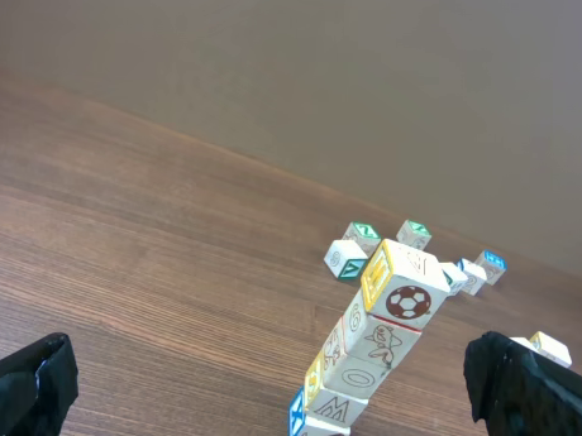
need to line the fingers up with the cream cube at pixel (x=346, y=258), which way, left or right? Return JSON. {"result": "right"}
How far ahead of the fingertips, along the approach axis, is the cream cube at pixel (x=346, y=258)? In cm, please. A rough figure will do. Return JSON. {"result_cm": 29}
